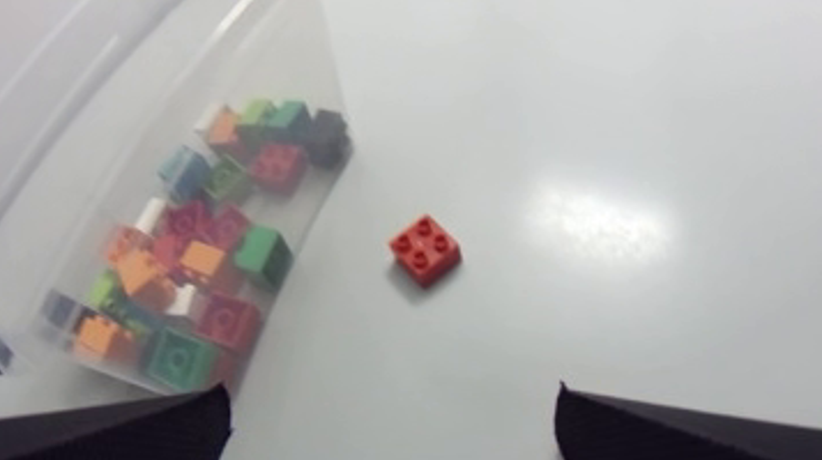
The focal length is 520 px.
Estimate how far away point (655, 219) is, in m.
0.31
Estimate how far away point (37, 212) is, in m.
0.30
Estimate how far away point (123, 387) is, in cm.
34.0
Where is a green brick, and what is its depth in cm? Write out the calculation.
Location: (261, 256)
Opposite edges: (253, 279), (278, 230)
Size in pixels = √((278 - 253)² + (279 - 230)²) = 55 px
Physical size ≈ 3.5 cm
Depth = focal length · physical size / size in pixels = 520 · 3.5 / 55 = 33.1 cm
